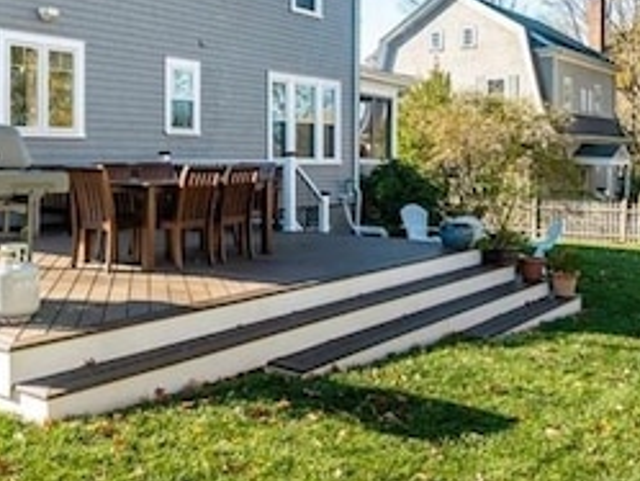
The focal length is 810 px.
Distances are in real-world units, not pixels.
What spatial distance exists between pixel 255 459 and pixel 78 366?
128 centimetres

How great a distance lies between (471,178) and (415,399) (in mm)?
15153

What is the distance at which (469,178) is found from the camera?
66.3 feet

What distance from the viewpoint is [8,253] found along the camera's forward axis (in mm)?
5076

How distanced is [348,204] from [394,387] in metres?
10.1

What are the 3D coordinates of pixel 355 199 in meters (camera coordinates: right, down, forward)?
(0.62, -0.83, 15.96)

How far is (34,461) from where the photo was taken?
12.7 ft

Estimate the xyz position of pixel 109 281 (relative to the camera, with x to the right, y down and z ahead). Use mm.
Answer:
(-1715, 329, 6470)

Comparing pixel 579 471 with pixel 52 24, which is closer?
pixel 579 471

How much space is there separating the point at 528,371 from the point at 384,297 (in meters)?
1.39

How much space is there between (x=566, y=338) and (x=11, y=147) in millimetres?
5384

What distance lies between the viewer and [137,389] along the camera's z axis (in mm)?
4929

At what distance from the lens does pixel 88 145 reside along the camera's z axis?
1040 cm

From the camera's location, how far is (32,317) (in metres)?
5.17

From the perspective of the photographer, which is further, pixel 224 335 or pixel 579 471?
pixel 224 335

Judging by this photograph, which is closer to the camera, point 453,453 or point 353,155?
point 453,453

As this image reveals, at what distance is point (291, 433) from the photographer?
4.65 metres

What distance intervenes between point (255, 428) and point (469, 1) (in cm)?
2904

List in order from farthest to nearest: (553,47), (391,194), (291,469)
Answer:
(553,47), (391,194), (291,469)

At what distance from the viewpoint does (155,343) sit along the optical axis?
17.4 ft

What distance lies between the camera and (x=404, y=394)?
5.63 meters

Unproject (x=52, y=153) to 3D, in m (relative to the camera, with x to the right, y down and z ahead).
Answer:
(-3.41, -1.10, 9.93)

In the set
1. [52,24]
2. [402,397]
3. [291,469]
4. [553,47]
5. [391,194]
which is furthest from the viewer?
[553,47]
